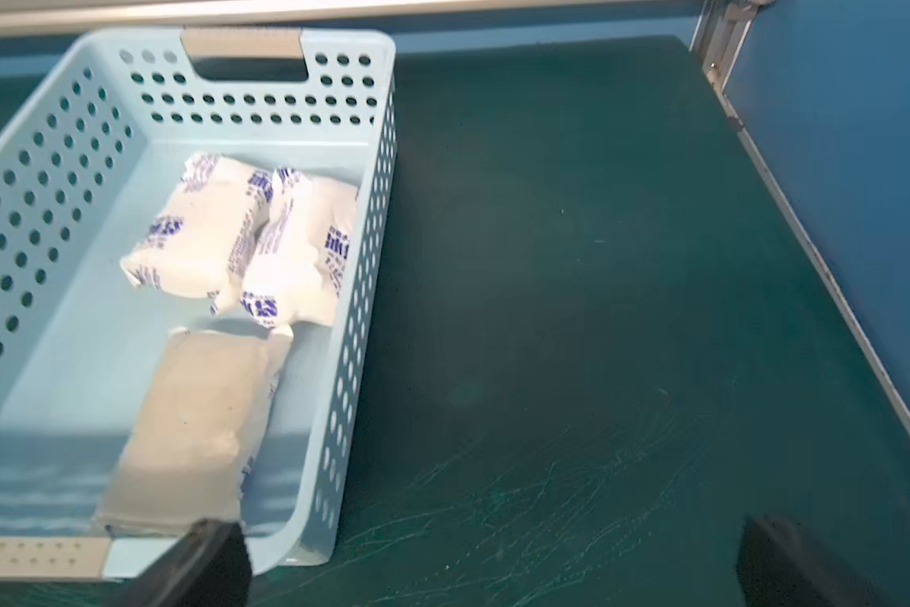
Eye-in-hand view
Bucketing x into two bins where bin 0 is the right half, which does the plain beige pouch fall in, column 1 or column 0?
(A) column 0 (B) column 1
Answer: (B)
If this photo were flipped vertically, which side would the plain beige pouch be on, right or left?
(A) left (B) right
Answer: (A)
